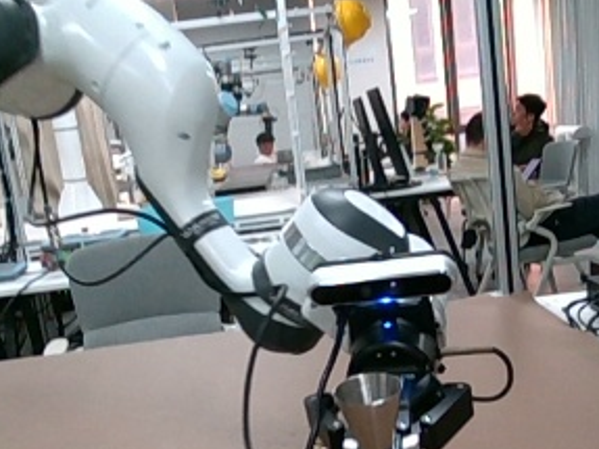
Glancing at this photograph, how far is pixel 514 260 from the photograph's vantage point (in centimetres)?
156.2

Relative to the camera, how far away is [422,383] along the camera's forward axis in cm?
61.2

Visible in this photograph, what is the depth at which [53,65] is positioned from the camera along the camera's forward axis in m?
0.799

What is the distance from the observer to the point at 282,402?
1100 millimetres

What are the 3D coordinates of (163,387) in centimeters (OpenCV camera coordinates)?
(-21.4, 25.7, 125.6)

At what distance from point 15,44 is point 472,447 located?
2.030 ft

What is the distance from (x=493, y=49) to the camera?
150.4cm

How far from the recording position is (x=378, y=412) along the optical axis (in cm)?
58.7

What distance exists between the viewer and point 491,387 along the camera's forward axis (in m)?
1.056

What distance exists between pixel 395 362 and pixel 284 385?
577 mm

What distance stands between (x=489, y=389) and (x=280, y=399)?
0.287 meters

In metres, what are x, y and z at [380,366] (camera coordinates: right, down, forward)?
(0.063, 0.111, 0.621)

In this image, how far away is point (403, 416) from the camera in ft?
1.933

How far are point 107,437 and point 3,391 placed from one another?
0.387 m

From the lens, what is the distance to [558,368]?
110.1cm

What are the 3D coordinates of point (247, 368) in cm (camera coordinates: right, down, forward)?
(-8.5, 23.6, 130.5)

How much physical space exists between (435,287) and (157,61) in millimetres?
335
